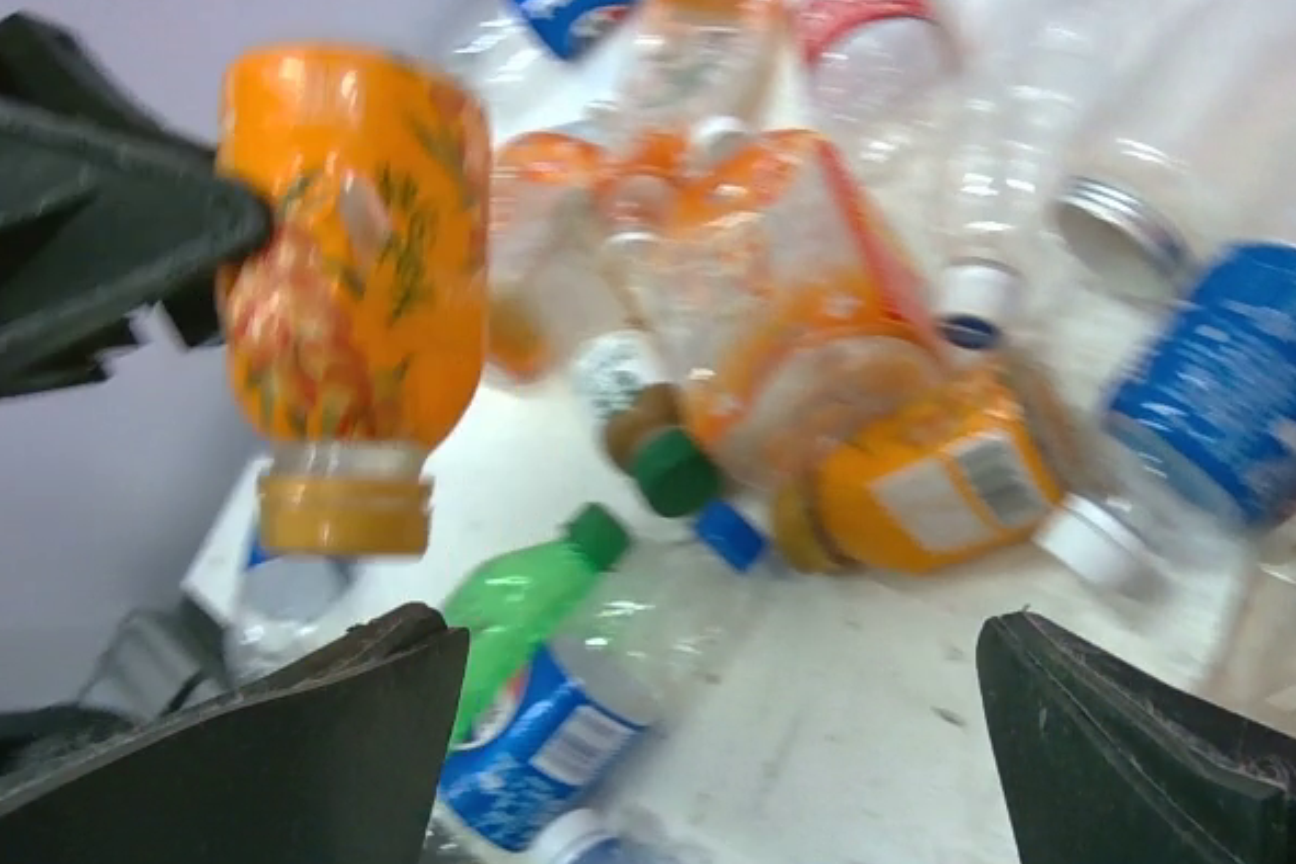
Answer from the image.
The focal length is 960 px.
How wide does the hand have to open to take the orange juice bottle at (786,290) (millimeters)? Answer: Close to 107 millimeters.
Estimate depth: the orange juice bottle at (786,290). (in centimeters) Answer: Looks like 37.5 centimeters.
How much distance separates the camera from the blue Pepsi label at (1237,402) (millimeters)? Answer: It's 280 millimeters away.
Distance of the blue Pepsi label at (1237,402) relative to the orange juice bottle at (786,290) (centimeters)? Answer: It comes to 16.9 centimeters.
